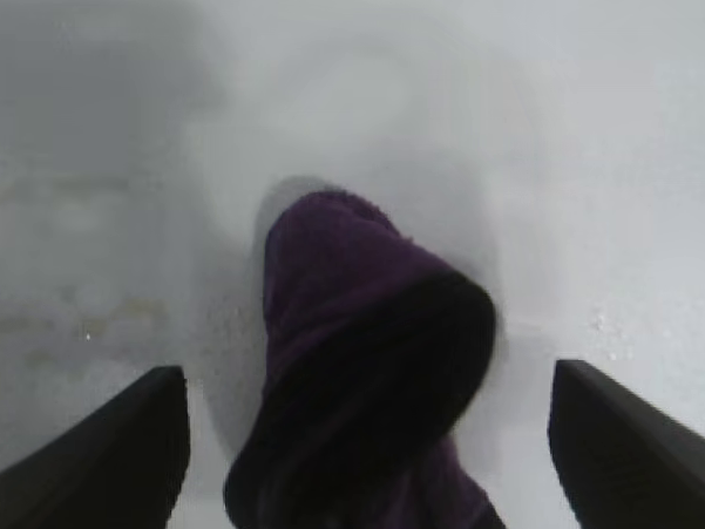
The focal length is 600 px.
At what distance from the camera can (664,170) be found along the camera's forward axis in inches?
5.73

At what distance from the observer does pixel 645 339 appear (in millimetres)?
149

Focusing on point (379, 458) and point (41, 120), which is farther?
point (41, 120)

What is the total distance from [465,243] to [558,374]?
44 mm

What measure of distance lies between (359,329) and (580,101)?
0.261 ft

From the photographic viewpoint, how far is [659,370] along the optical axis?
14.9 cm

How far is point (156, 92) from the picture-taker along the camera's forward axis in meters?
0.154

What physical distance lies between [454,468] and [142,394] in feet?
0.226

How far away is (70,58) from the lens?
0.155 metres

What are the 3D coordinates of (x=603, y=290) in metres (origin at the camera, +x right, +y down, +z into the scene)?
(0.062, 0.006, 0.149)

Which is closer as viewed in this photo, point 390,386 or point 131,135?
point 390,386

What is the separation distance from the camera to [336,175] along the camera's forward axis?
0.494 feet

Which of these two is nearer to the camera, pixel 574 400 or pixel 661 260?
pixel 574 400

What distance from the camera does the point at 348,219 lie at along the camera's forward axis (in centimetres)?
12.8

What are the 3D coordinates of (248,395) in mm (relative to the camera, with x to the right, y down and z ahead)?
(-27, 34, 158)

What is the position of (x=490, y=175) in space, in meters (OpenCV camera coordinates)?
(0.034, -0.022, 0.148)

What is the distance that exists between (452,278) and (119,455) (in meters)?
0.066

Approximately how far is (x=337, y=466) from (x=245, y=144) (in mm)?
81

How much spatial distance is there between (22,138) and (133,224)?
0.120ft

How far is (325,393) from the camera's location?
12.0cm

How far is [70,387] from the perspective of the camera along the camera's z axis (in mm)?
163
